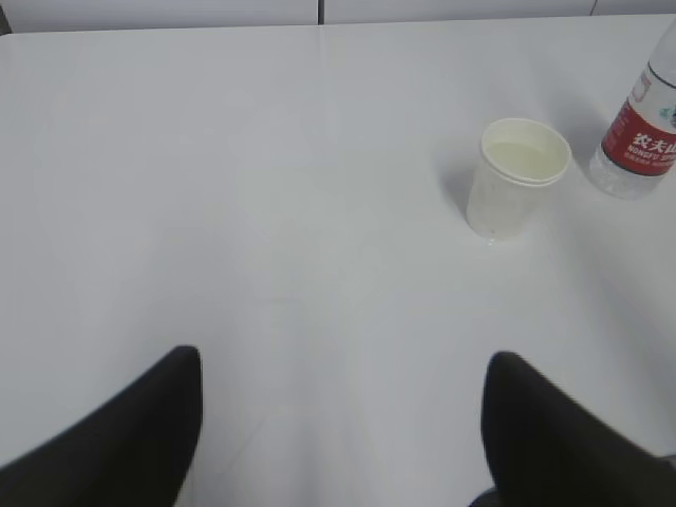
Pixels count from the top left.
> Tell me the distance from the viewpoint to the spot at column 611, row 340. Answer in a sentence.
The range from the camera to the spot at column 611, row 340 is 392 mm.
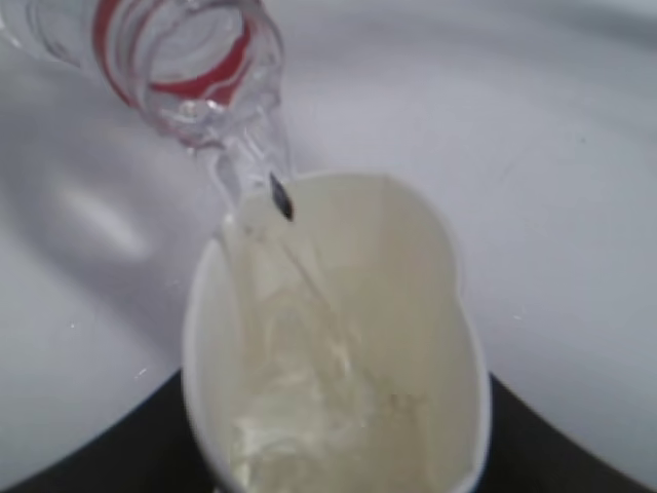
> Tell me the distance from the viewpoint to the spot at column 563, row 441. Answer in a sentence.
The range from the camera to the spot at column 563, row 441 is 80 mm.
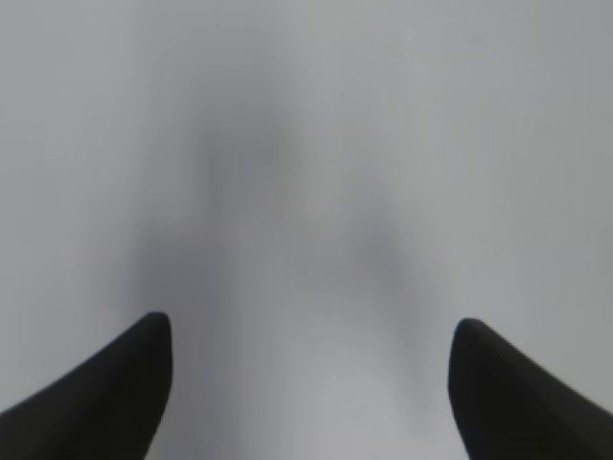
> Tell me the distance from the viewpoint to the spot at column 335, row 172. Answer in a sentence.
The range from the camera to the spot at column 335, row 172 is 252 mm.
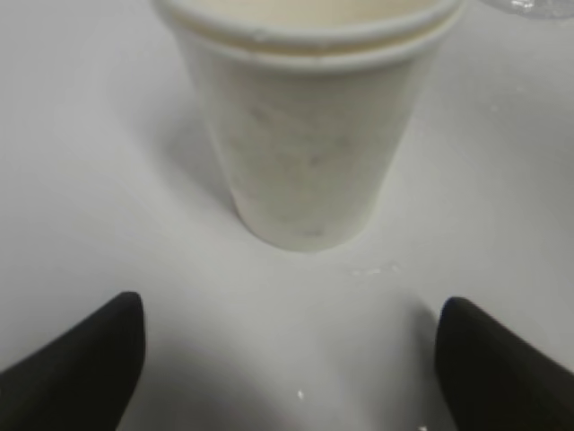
> Tell me the distance from the viewpoint to the spot at column 533, row 227. Answer in a sentence.
The range from the camera to the spot at column 533, row 227 is 147 mm.
